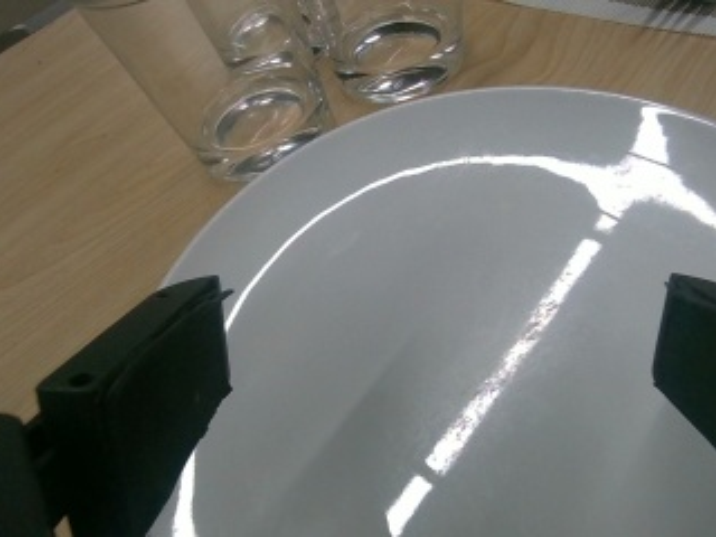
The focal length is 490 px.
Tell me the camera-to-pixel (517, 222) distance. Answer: around 15.7cm
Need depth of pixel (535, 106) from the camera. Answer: around 16.4cm
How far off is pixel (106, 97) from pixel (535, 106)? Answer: around 25.2cm
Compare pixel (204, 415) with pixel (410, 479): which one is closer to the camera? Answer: pixel (204, 415)
